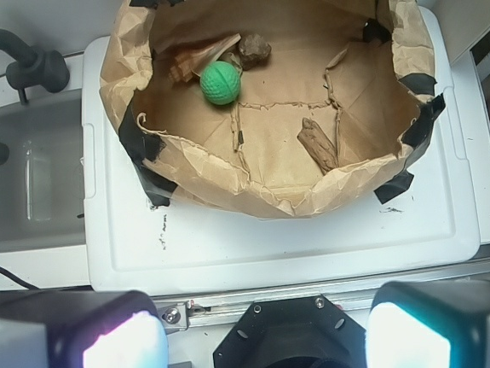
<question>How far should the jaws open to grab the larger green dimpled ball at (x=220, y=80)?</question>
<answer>3.8 centimeters</answer>
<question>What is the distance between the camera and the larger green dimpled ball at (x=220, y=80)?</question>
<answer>26.2 centimeters</answer>
